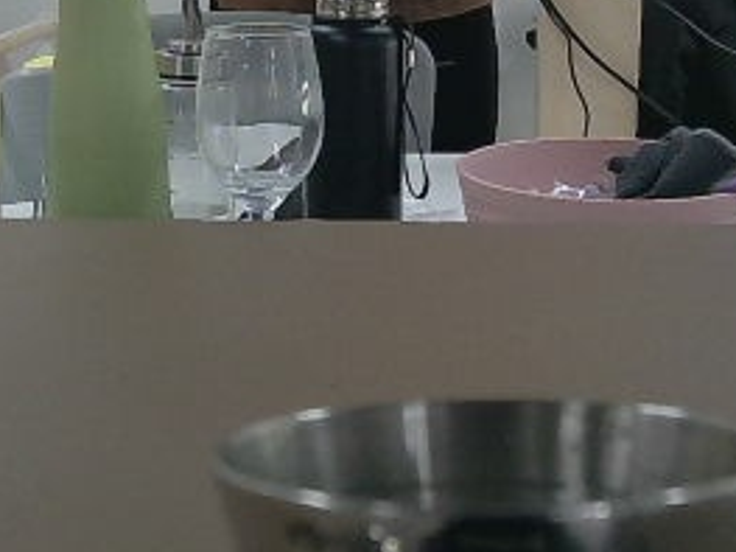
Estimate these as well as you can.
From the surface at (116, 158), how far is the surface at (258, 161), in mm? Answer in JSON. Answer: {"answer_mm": 81}
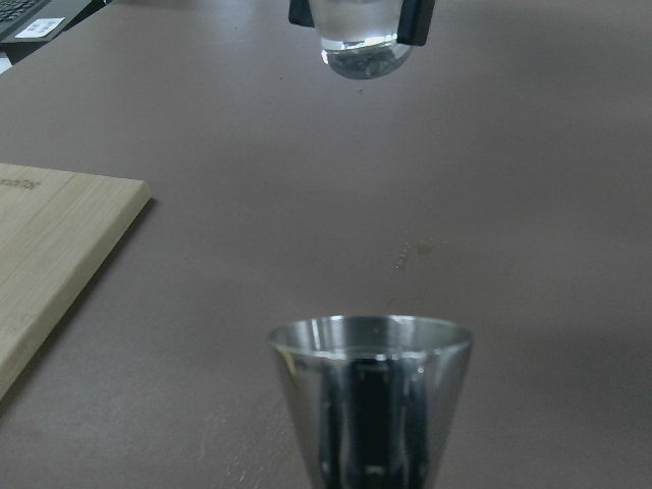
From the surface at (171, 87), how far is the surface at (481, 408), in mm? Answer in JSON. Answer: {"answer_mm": 465}
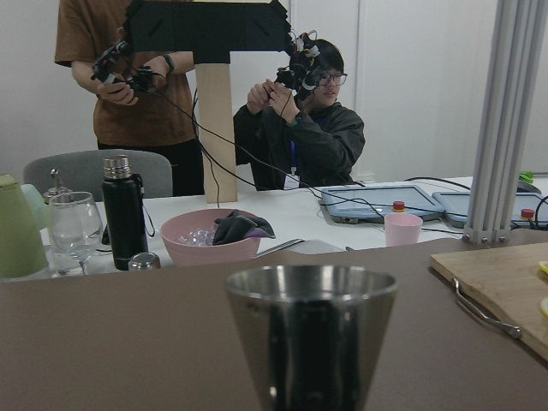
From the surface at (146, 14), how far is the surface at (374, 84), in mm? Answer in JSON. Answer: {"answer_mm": 1883}
